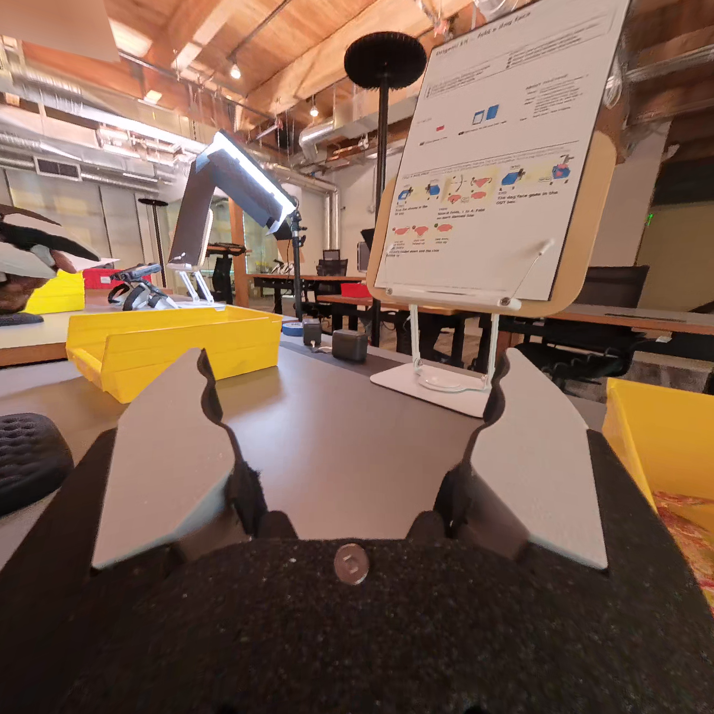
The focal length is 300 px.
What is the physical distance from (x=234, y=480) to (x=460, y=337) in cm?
220.2

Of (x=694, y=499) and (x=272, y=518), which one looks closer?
(x=272, y=518)

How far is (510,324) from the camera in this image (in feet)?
5.29

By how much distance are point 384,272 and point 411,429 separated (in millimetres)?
297

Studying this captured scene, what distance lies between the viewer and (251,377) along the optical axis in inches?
21.56

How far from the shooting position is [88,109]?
345.9cm

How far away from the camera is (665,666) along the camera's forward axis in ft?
0.14

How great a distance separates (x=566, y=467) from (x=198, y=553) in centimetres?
8.5

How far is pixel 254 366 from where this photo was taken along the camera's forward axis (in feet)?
1.87

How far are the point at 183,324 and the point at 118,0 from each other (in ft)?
15.33

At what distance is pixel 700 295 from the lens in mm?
4650

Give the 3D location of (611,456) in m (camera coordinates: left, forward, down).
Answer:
(-0.063, 0.074, 0.025)

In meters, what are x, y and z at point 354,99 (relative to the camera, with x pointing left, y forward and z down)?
(0.024, 3.562, -3.062)

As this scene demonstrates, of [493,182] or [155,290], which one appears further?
[155,290]

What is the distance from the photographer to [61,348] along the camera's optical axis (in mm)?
584

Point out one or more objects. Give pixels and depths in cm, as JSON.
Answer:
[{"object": "floral paper", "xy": [691, 529], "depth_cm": 23.7}, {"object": "yellow bin", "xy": [656, 436], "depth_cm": 27.1}, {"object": "instruction board", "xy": [491, 185], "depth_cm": 43.9}]

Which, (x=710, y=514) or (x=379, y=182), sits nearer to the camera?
(x=710, y=514)

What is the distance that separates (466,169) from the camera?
1.521 feet
